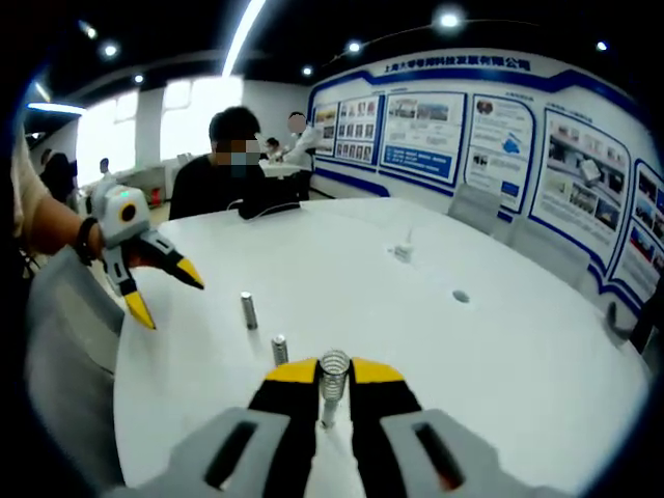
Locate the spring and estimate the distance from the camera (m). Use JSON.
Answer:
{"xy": [332, 367], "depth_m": 0.110}

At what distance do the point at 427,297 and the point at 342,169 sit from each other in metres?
3.536

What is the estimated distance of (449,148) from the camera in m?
1.841

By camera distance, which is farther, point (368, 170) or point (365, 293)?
point (368, 170)

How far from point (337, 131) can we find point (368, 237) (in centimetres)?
352.7

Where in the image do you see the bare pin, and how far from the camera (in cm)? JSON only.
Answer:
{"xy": [329, 414], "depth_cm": 14.9}

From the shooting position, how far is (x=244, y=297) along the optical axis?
0.248 m

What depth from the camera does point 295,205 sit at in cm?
77.0

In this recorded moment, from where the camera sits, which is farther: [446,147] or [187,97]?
[187,97]

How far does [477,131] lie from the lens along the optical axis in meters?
1.498

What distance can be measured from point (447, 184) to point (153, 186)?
5.019m

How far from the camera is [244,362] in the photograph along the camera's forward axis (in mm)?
224

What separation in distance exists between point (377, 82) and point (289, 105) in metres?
2.399

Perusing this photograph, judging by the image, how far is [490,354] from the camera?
24.8cm

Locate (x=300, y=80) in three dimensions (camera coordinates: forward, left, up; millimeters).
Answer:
(3695, 781, 3971)

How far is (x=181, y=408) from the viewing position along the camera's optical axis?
14.6 centimetres

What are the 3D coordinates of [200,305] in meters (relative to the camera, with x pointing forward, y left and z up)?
(0.295, 0.214, -0.078)

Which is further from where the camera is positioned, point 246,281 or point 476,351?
point 246,281

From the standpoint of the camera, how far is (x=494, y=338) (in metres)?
0.277
